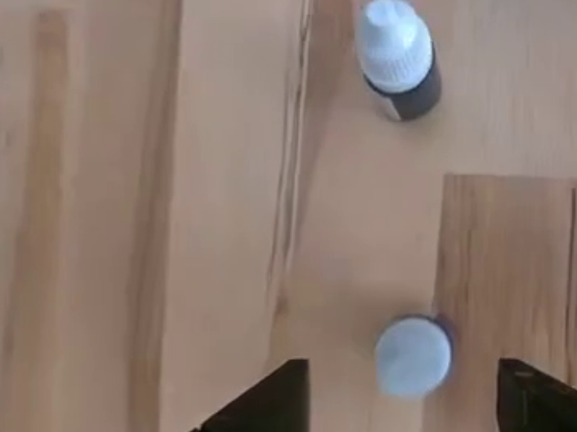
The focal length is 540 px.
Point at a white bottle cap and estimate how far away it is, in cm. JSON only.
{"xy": [394, 46], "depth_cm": 11.7}
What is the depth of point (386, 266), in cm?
15.8
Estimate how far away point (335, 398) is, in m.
0.16
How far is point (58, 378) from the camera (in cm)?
18.6
